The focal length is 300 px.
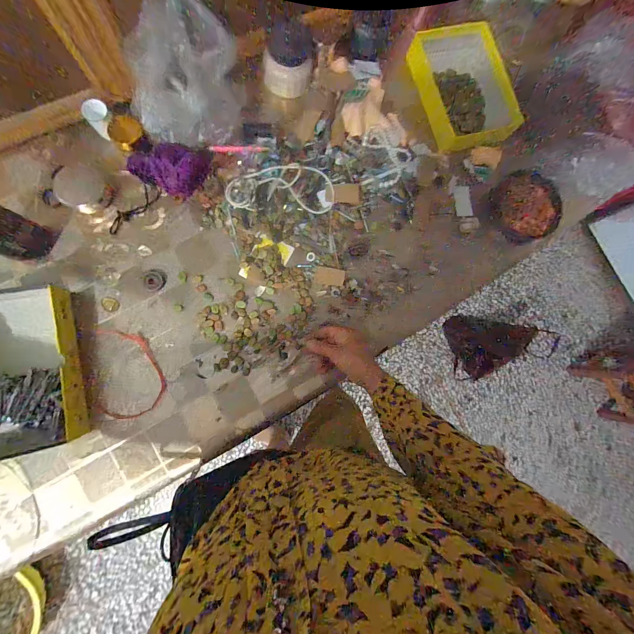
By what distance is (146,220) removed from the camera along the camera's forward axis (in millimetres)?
500

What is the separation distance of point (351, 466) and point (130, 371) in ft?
1.228

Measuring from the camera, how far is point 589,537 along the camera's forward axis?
196mm

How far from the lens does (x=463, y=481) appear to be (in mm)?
291

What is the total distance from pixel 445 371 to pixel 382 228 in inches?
38.15

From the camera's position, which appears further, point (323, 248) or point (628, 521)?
point (628, 521)

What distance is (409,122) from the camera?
0.577m

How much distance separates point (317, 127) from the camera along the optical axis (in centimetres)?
52.7

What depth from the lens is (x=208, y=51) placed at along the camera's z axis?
1.355 ft

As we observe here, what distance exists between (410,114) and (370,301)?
0.375 m

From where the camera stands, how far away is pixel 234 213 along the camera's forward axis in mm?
500

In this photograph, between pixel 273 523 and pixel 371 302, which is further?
pixel 371 302

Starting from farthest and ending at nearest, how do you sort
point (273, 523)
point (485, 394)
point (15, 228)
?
point (485, 394) → point (15, 228) → point (273, 523)

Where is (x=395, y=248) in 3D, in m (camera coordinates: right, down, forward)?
(0.146, -0.127, 0.558)

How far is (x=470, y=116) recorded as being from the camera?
0.603 meters

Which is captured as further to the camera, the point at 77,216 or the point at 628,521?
the point at 628,521

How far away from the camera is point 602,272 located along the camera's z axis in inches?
56.53

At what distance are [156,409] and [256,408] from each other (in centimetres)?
15.5

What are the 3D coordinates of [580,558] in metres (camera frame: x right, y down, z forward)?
(0.168, 0.154, 0.191)

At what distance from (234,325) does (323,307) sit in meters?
0.154

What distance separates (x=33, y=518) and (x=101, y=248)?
16.15 inches

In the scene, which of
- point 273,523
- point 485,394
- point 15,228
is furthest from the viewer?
point 485,394

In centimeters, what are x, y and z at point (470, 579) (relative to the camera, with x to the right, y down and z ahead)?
(9.0, 15.4, 17.6)
